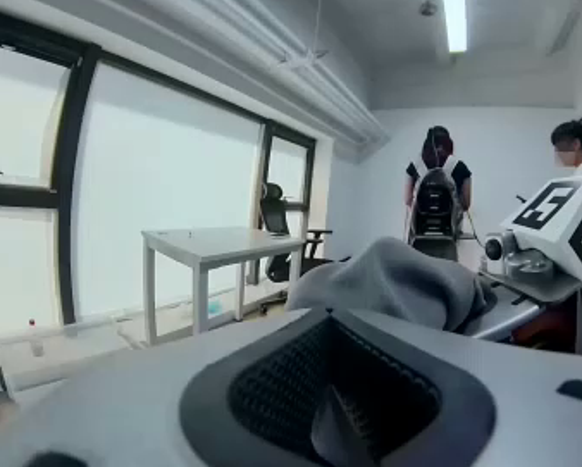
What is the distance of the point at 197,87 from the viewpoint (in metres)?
1.748

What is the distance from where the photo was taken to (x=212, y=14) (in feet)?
3.593

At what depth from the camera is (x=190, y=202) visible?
80.33 inches

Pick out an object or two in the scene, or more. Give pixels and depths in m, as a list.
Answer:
- garment (393,278): 0.138 m

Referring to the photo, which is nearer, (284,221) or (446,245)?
(446,245)

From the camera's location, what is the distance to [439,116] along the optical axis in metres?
3.106

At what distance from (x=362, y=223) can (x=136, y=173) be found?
3.048 m

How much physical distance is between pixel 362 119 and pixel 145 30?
8.019 feet

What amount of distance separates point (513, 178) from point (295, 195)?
9.676 ft

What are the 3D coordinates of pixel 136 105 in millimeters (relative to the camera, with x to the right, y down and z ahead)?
(-1069, -810, 1516)

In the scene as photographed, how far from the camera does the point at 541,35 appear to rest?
1758mm

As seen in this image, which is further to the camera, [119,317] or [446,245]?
[446,245]

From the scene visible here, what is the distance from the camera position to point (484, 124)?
9.131 feet

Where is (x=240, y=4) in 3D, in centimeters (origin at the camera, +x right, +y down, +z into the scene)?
(-30.3, -114.8, 101.7)

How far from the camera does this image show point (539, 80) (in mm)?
2235

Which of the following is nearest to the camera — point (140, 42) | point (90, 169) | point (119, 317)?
point (140, 42)

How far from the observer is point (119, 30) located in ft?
3.307

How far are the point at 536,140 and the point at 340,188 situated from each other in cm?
285.3
